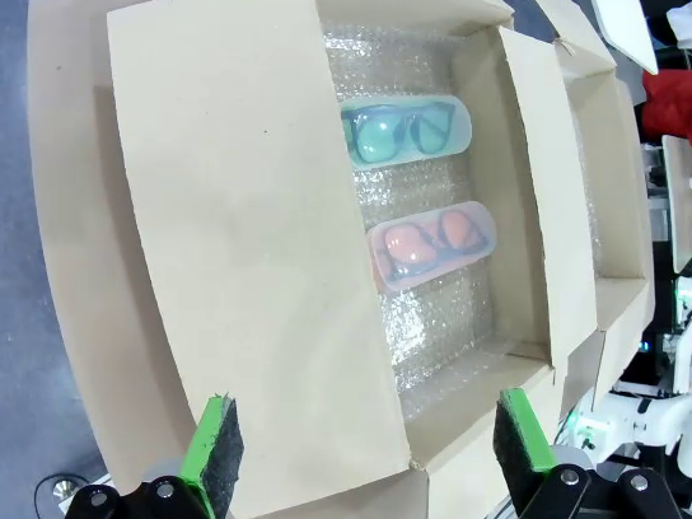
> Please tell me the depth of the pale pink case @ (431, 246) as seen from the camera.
Seen from the camera, the pale pink case @ (431, 246) lies at a depth of 399 mm.
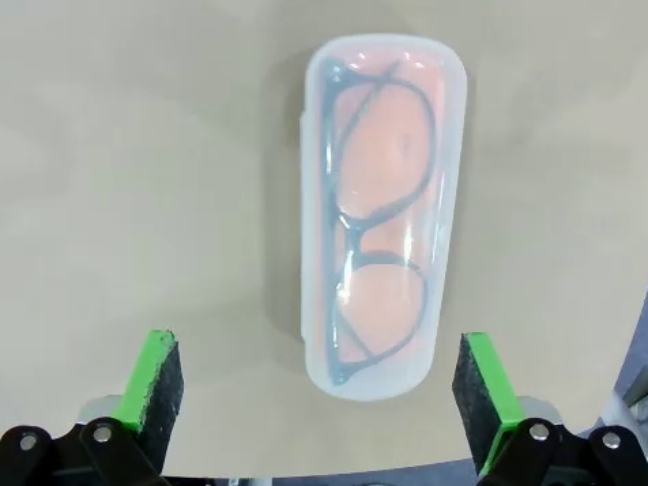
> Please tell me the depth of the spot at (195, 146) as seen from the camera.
Seen from the camera, the spot at (195, 146) lies at a depth of 198 mm.
